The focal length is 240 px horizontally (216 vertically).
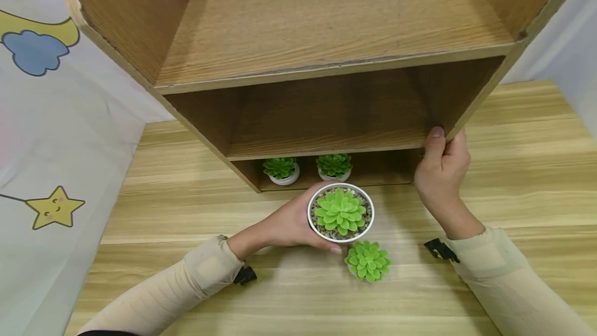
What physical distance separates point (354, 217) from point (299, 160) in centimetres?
21.1

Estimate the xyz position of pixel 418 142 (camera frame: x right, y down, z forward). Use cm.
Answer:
(16.2, -3.9, 31.7)

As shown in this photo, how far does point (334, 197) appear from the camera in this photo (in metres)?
0.318

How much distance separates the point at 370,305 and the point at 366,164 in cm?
27.1

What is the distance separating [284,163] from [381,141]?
0.588 ft

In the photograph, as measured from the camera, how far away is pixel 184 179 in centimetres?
55.5

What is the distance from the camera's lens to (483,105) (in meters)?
0.506

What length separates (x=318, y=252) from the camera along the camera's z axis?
0.426m

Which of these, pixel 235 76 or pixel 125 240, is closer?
pixel 235 76

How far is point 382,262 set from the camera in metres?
0.342

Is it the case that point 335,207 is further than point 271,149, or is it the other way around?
point 271,149

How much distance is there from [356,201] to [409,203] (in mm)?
190

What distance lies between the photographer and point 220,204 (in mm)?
511

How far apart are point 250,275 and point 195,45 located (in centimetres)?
36.3

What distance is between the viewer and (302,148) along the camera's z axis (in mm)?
342

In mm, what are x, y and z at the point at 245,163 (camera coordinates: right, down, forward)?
(-93, -8, 418)

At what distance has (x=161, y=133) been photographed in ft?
2.090

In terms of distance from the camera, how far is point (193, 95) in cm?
27.8

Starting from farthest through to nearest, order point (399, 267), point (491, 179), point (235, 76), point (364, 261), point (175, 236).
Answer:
point (175, 236) > point (491, 179) > point (399, 267) > point (364, 261) > point (235, 76)

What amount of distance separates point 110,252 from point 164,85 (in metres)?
0.471

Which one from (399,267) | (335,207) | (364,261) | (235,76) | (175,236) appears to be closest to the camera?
(235,76)

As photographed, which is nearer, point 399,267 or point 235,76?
point 235,76

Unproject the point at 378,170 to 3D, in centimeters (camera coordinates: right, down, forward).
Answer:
(16.0, 0.6, 46.9)
